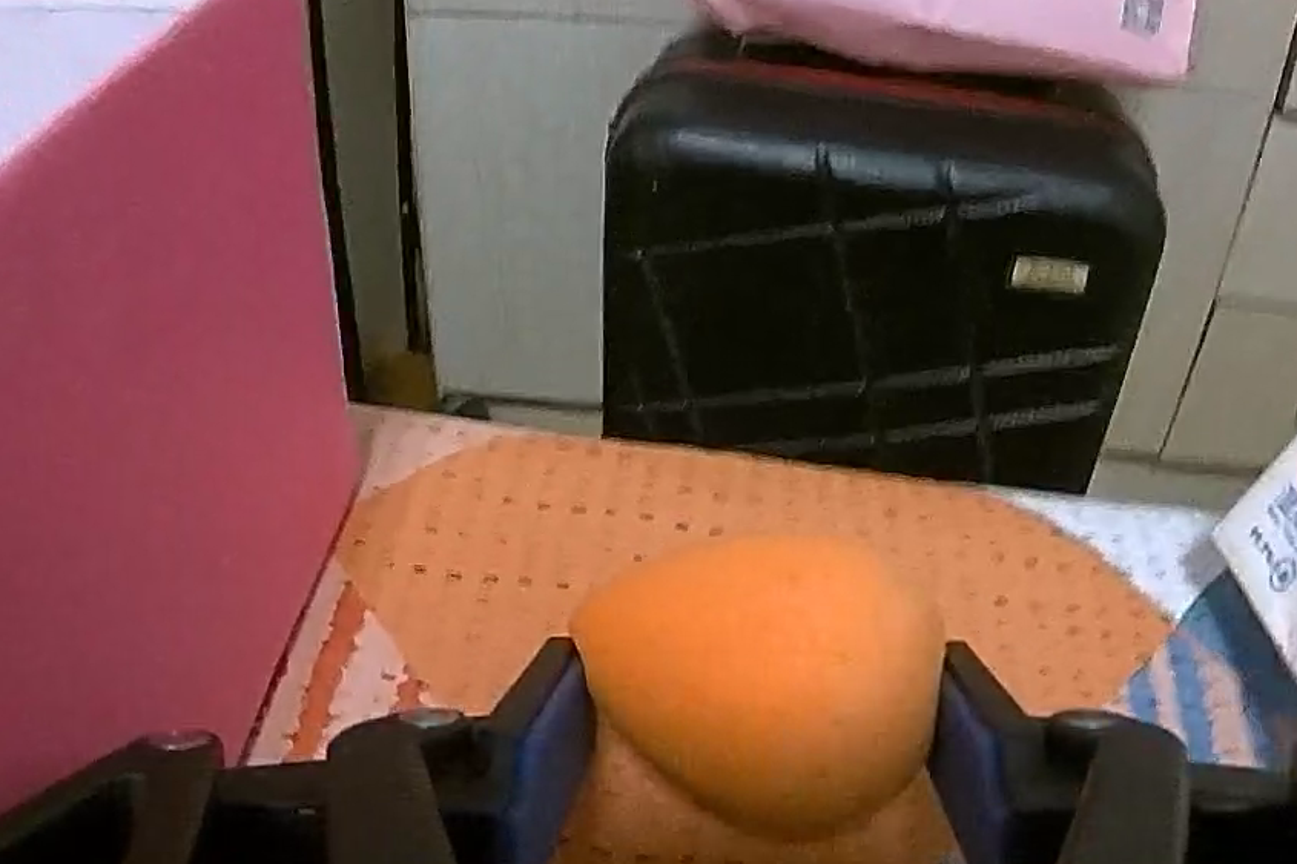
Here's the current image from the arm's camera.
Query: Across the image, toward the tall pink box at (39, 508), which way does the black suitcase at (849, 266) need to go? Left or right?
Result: left
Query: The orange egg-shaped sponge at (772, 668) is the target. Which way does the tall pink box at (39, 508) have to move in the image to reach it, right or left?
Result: right
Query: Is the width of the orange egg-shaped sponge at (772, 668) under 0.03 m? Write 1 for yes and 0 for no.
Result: 0
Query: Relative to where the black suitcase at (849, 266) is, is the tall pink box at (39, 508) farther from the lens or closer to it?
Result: closer
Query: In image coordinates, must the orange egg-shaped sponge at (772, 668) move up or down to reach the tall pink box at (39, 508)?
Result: up
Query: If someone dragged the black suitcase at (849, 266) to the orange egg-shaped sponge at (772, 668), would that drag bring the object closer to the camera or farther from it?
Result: closer
